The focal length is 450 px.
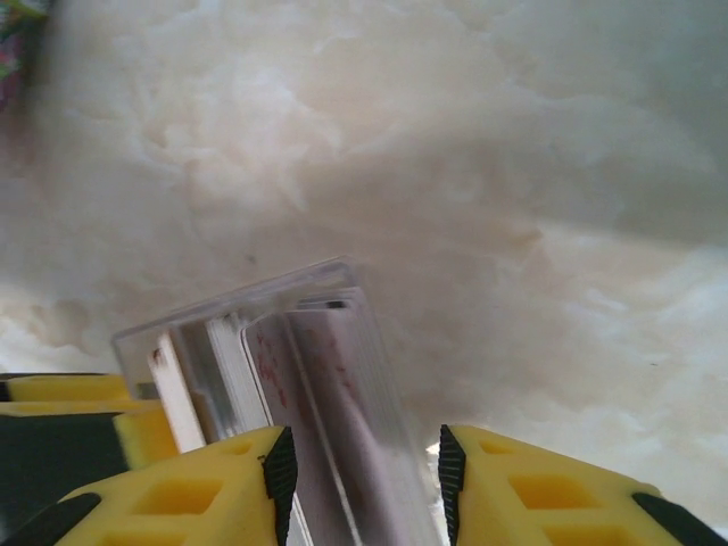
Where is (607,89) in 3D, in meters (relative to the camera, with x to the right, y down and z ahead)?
(0.075, -0.058, 0.137)

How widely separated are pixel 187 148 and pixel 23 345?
0.147 m

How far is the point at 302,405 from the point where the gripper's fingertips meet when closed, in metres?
0.030

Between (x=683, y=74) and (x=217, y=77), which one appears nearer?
(x=683, y=74)

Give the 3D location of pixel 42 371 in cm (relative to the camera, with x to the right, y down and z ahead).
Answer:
(-16.8, 4.9, 23.2)

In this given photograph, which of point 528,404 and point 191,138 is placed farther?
point 191,138

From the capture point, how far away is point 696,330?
0.139 meters

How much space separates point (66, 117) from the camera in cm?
20.3

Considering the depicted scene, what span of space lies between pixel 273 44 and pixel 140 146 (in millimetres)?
74

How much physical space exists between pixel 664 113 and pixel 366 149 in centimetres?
9.4

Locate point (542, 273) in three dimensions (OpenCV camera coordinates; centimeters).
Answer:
(6.0, -0.1, 15.0)

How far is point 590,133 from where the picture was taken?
14.0 centimetres

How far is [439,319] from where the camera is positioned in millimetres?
163

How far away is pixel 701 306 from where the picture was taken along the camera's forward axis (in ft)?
0.450

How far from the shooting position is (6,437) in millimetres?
116

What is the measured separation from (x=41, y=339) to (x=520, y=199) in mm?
240

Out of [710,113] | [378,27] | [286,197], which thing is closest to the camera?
[710,113]

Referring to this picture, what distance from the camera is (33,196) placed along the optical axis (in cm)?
21.7

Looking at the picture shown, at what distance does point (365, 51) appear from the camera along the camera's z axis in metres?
0.158

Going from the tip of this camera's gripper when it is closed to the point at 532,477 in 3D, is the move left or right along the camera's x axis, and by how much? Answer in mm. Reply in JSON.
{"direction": "right", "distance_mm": 26}

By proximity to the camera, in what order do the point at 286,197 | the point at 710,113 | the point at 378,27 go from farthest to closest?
the point at 286,197
the point at 378,27
the point at 710,113

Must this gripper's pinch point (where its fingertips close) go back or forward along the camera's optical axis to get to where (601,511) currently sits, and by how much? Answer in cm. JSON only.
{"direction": "back", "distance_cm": 3.4}

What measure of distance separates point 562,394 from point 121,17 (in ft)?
0.754

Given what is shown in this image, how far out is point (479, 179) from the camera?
5.99 inches

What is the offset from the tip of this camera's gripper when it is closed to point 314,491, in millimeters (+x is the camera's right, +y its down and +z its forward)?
(-14, 21, 23)

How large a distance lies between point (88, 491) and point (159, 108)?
16.6 cm
